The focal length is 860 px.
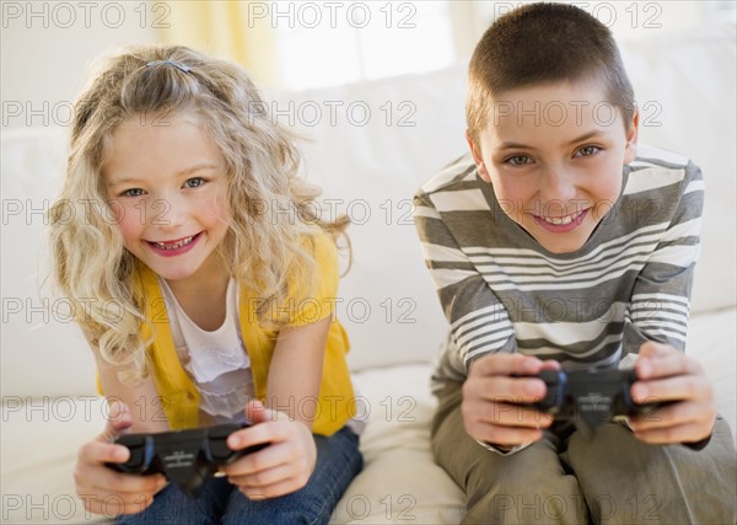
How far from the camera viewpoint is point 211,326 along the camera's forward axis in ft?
4.17

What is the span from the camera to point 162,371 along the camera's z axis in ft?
4.14

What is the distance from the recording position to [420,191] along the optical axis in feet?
4.14

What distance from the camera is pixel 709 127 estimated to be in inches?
58.7

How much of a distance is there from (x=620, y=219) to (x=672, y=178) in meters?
0.09

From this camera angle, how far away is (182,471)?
34.7 inches

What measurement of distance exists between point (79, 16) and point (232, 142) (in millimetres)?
1718

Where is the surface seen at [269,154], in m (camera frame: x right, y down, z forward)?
(-0.14, -0.16, 1.26)

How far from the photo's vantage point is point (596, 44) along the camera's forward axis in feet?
3.58

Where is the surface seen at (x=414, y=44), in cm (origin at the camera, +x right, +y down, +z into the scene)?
(14, -65, 259)

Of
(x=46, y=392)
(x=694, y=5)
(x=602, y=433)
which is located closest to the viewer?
(x=602, y=433)

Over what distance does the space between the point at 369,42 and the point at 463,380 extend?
1.55 m

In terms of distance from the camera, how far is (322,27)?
2.57m

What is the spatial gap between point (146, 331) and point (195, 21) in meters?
1.45

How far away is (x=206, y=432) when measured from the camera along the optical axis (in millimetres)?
896

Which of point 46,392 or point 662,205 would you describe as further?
point 46,392

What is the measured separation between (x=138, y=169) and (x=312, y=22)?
157 centimetres

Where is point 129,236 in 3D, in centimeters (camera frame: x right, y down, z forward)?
(-32, -3, 116)

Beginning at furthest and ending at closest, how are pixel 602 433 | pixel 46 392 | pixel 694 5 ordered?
pixel 694 5, pixel 46 392, pixel 602 433

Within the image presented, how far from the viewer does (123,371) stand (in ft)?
4.00

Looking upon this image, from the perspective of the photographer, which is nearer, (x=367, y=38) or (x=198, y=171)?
(x=198, y=171)

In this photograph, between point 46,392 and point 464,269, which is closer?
point 464,269

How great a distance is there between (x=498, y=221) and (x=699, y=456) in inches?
16.2
